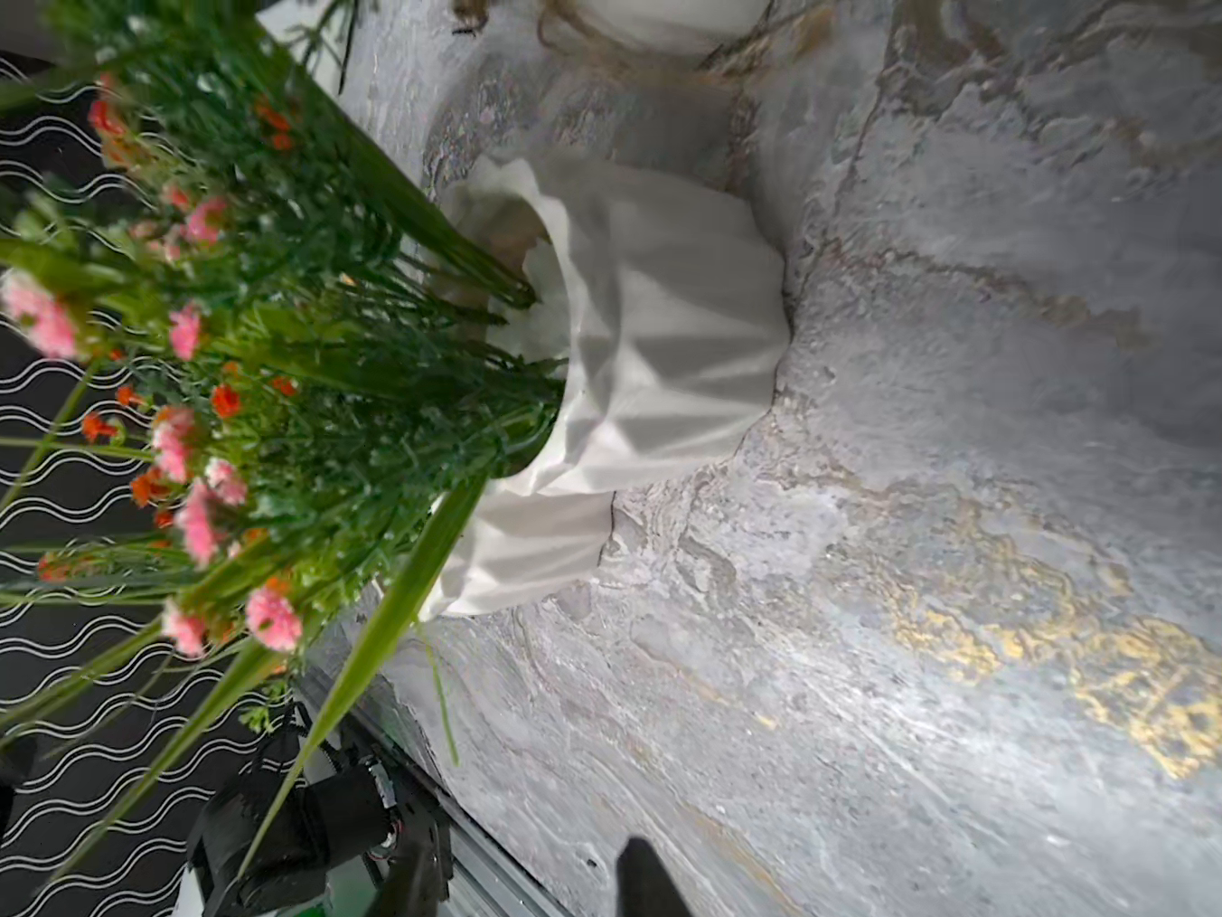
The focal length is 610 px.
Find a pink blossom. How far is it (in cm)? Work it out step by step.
Pixel: (276, 623)
Edges: (250, 597), (296, 643)
Apparent size = √((296 - 250)² + (643 - 597)²) = 65 px
Physical size ≈ 1.0 cm
Distance = focal length × physical size / apparent size = 610 × 1.0 / 65 = 9.4 cm
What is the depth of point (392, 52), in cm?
33.6
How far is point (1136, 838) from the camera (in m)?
0.136
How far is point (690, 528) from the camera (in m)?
0.223
